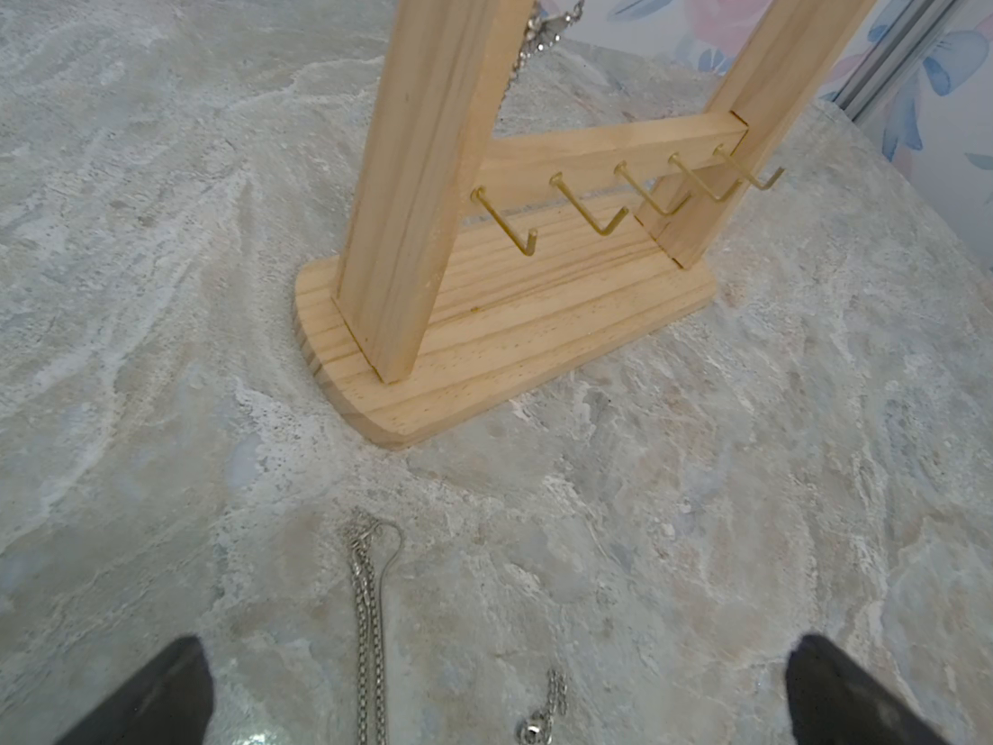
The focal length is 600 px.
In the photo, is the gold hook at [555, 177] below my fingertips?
no

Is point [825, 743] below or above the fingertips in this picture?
below

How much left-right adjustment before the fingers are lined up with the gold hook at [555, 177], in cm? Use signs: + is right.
+2.0

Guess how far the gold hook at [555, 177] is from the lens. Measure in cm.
23.9

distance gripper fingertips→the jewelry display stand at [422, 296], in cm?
13.2

